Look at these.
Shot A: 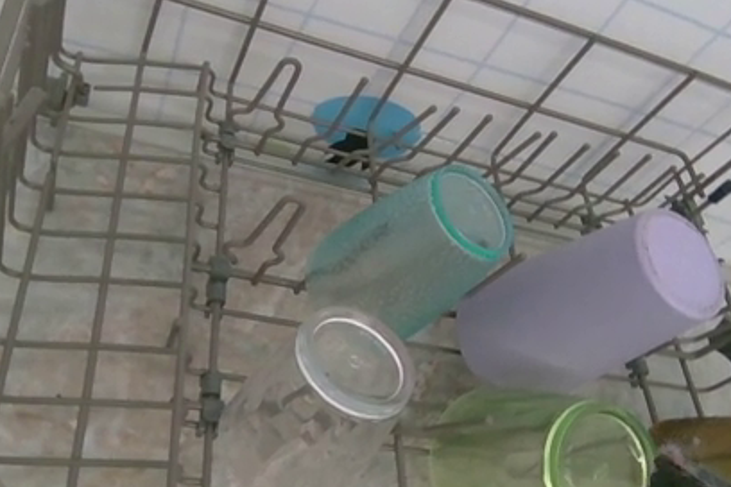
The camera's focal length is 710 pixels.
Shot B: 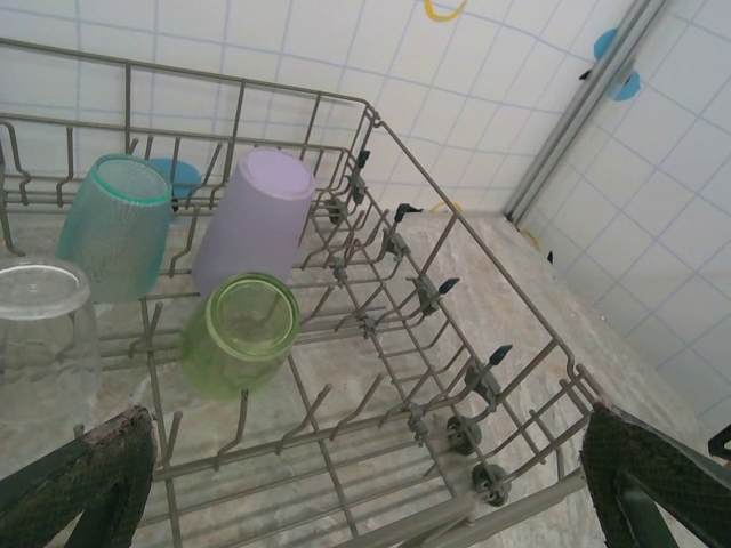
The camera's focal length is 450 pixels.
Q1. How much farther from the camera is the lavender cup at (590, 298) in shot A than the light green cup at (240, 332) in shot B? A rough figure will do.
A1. 5 centimetres.

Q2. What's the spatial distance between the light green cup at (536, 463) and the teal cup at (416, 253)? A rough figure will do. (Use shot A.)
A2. About 11 centimetres.

